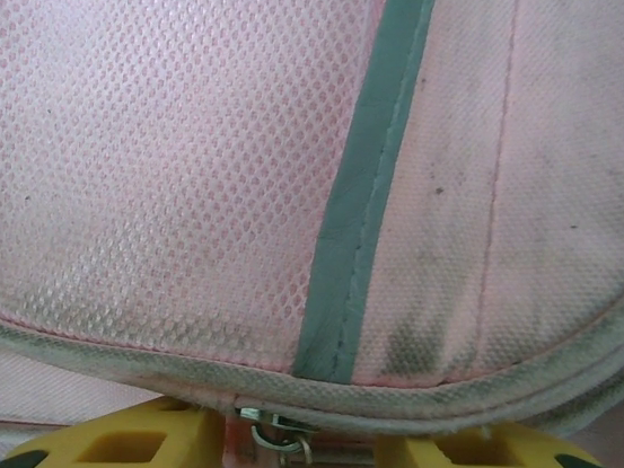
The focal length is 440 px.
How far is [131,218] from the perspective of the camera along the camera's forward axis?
0.227 ft

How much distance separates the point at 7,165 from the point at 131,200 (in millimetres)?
21

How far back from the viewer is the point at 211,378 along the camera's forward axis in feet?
0.215

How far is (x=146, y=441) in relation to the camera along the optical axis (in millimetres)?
71

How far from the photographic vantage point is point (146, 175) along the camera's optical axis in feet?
0.228

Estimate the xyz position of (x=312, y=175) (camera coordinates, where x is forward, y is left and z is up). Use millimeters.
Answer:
(70, 0, 9)

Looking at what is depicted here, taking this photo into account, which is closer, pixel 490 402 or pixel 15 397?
pixel 490 402

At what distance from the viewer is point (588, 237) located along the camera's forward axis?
0.068m

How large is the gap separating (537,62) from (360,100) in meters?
0.031

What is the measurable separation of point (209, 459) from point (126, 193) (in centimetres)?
5.0

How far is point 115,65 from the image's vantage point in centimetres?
7.0

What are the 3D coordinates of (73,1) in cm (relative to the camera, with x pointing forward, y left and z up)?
(7.0, 3.8, 3.7)

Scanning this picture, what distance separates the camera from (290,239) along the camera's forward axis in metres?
0.070

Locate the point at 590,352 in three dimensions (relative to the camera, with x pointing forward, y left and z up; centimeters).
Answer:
(6.4, -4.1, -1.7)

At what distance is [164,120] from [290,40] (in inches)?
0.92

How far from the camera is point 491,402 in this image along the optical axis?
6.4 cm

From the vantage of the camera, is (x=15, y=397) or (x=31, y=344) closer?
(x=31, y=344)

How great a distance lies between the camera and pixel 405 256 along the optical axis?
7.0cm

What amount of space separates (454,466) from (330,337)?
0.025m
